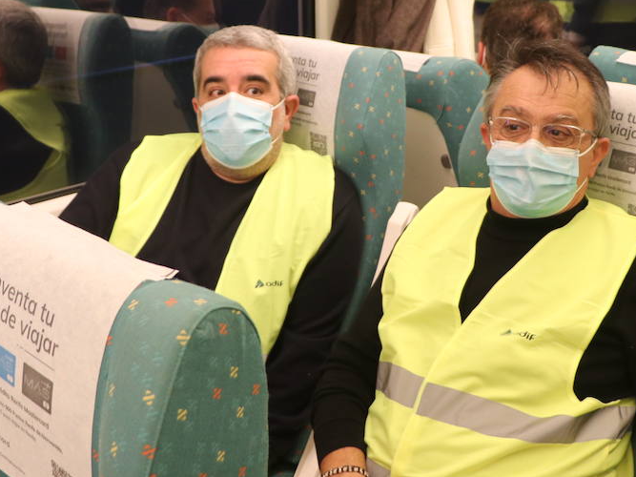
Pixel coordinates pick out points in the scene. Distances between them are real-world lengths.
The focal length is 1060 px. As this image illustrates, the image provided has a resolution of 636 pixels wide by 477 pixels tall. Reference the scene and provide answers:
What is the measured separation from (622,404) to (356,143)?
911 mm

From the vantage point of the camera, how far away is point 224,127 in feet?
8.22

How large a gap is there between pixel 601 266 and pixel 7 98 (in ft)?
5.80

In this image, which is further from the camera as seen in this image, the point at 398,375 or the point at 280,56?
the point at 280,56

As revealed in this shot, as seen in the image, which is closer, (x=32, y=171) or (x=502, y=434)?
(x=502, y=434)

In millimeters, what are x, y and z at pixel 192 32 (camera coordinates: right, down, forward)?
(-405, -662, 3384)

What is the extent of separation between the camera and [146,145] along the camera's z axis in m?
2.73

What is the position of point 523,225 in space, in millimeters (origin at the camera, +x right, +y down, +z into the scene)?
(409, -26, 2096)

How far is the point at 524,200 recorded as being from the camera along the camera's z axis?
2057 millimetres

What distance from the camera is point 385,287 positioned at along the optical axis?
7.10 ft

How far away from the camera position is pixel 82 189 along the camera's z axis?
271 centimetres

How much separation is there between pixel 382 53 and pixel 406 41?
4.05 ft

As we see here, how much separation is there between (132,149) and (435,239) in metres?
0.95

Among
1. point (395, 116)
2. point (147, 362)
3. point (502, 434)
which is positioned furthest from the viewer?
point (395, 116)

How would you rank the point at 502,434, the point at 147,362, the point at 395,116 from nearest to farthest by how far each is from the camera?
the point at 147,362, the point at 502,434, the point at 395,116

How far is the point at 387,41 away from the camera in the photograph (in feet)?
12.2

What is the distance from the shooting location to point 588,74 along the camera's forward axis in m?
2.09

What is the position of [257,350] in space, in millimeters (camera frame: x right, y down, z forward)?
(-58, 109, 1036)

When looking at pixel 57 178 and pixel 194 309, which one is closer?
pixel 194 309

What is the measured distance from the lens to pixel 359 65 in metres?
2.53

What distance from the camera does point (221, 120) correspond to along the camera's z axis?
2.52m

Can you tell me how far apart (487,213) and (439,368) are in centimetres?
36

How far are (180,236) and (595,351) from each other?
105 cm
